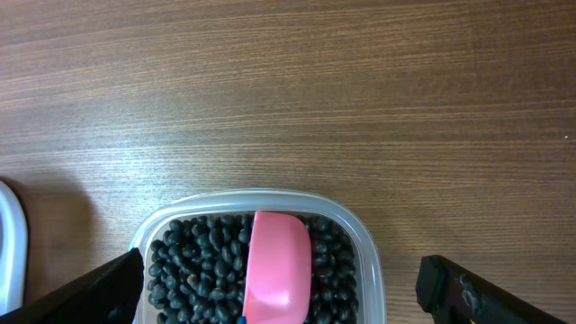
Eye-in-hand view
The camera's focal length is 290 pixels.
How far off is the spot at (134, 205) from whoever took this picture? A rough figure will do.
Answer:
28 centimetres
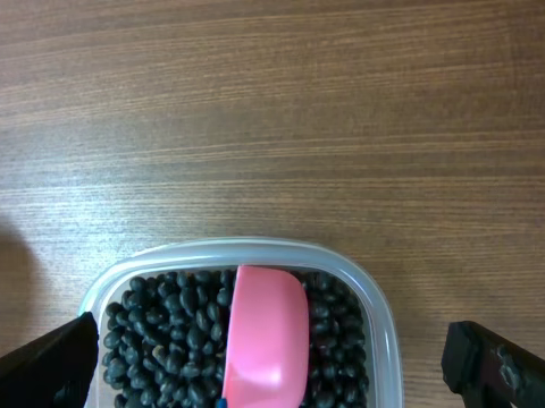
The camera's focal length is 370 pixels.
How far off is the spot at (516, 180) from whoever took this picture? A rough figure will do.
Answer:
22 centimetres
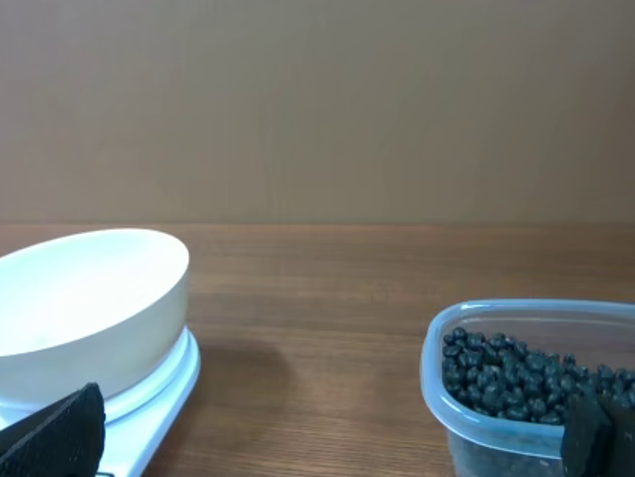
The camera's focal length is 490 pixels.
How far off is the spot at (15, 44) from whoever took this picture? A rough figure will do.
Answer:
64 centimetres
